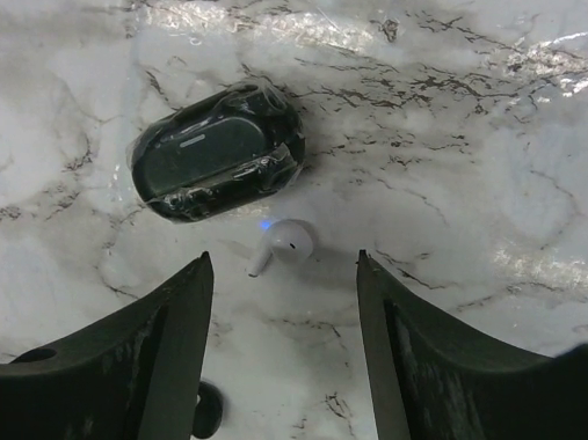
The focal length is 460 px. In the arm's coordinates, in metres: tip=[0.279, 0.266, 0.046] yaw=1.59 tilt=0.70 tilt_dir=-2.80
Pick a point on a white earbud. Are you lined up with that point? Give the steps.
White earbud: pixel (288, 240)
Spot straight below the gripper: (307, 244)
Offset right in the picture ≈ -0.008 m
Offset up in the picture ≈ 0.002 m
Picture right, in the arm's axes = (cos(yaw), sin(yaw)) = (cos(1.59), sin(1.59)) = (-0.019, 1.000)
Picture up, in the arm's axes = (-sin(yaw), cos(yaw)) = (-1.000, -0.019)
Move = offset right * picture right + offset up * picture up = -0.008 * (-0.019, 1.000) + 0.002 * (-1.000, -0.019) = (-0.002, -0.008) m
New position = tip + move = (0.279, 0.266) + (-0.002, -0.008) = (0.277, 0.258) m
Distance to move = sqrt((-0.002)^2 + (-0.008)^2) = 0.008 m
Lined up (within 0.02 m)? 0.008 < 0.02, so yes
